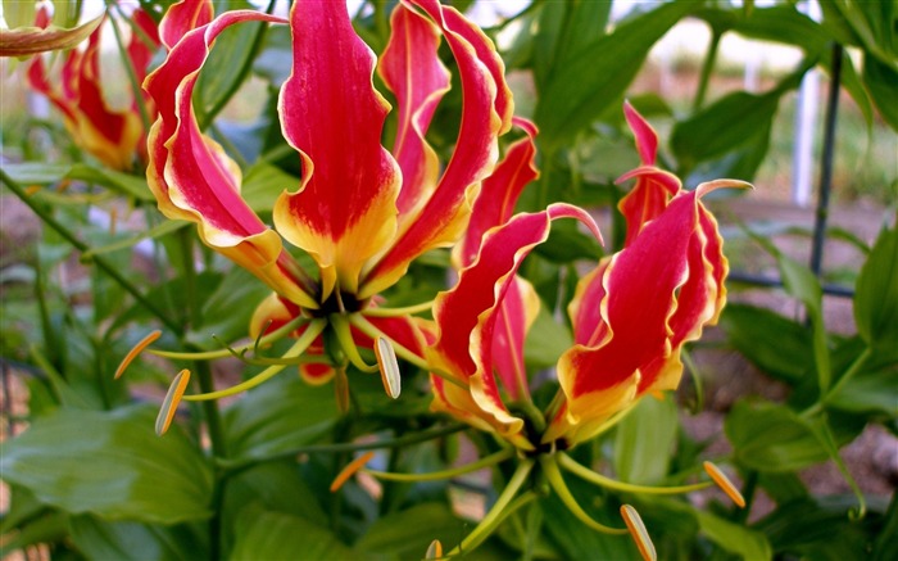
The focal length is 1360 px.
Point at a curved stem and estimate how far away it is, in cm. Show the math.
Pixel: (344, 447)
Edges: (218, 465), (467, 426)
Apparent span = √((467 - 218)² + (465 - 426)²) = 252 px
Real span ≈ 6.9 cm
Depth = focal length × real span / apparent span = 1360 × 6.9 / 252 = 37.2 cm
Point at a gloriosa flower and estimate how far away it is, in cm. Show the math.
Pixel: (601, 311)
Edges: (436, 408), (739, 185)
Apparent span = √((739 - 436)² + (408 - 185)²) = 376 px
Real span ≈ 9.4 cm
Depth = focal length × real span / apparent span = 1360 × 9.4 / 376 = 34.0 cm
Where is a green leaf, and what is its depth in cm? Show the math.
Pixel: (812, 306)
Edges: (765, 238), (828, 389)
Apparent span = √((828 - 765)² + (389 - 238)²) = 164 px
Real span ≈ 5.5 cm
Depth = focal length × real span / apparent span = 1360 × 5.5 / 164 = 45.6 cm
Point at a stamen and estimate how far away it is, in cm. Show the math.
Pixel: (268, 371)
Edges: (187, 401), (326, 324)
Apparent span = √((326 - 187)² + (401 - 324)²) = 159 px
Real span ≈ 4.1 cm
Depth = focal length × real span / apparent span = 1360 × 4.1 / 159 = 35.1 cm
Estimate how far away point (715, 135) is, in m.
0.493
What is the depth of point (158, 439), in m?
0.447
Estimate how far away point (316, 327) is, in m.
0.357
